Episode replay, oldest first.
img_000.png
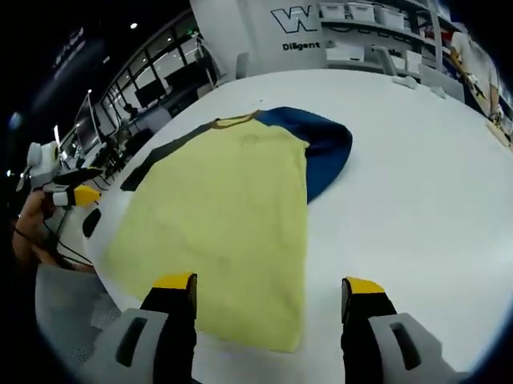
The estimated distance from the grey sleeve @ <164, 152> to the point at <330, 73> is 80.0 centimeters.
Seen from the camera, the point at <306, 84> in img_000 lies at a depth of 50.2 centimeters.
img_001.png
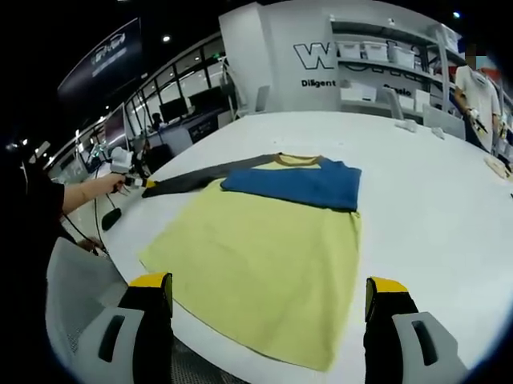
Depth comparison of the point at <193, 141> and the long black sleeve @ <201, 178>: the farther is the point at <193, 141>.
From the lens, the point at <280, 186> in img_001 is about 35.3 centimeters away.
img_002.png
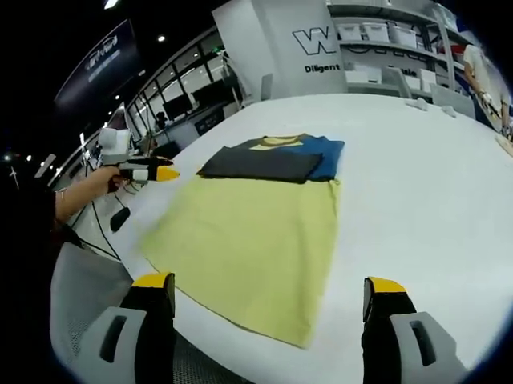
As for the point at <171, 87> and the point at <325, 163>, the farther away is the point at <171, 87>.
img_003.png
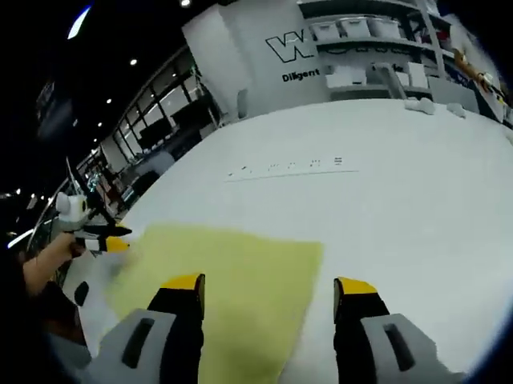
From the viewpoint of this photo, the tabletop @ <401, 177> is 19.3 centimeters away.
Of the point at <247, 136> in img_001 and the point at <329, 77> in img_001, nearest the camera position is the point at <247, 136> in img_001.
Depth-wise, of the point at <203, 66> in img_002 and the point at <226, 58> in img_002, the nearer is the point at <226, 58> in img_002.
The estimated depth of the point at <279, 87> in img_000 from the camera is 53.0 centimeters.
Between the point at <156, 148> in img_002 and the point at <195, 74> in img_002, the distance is 218.0 centimeters.
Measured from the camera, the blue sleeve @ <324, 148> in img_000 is 21.7 centimeters away.
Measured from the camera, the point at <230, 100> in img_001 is 233.4 centimeters away.
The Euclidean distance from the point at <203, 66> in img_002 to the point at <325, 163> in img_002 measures 409.4 centimeters.
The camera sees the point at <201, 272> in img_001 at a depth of 22.6 centimeters.
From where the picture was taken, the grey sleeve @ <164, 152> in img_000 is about 38.0 centimeters away.
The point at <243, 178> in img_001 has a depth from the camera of 40.1 centimeters.
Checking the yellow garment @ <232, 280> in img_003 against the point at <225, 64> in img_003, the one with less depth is the yellow garment @ <232, 280> in img_003.
